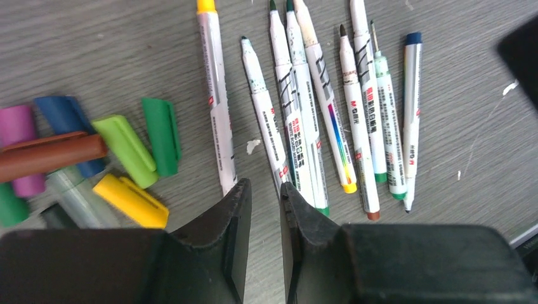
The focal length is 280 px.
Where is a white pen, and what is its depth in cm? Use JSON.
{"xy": [313, 47], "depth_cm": 15.8}
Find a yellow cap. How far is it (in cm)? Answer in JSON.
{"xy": [120, 192], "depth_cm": 14.0}
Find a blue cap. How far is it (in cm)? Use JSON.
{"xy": [60, 109], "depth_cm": 12.4}
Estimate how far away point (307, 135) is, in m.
0.167
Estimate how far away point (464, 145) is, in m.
0.225
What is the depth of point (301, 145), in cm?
16.7
